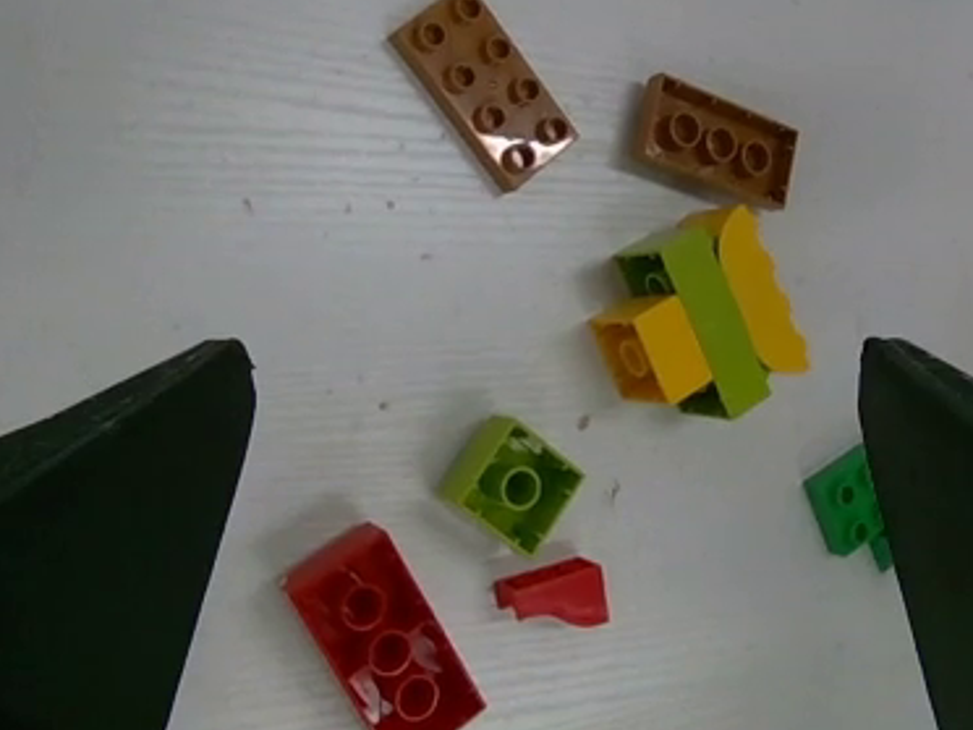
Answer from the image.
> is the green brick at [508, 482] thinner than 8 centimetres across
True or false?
true
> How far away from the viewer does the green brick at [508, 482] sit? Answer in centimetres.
about 32.3 centimetres
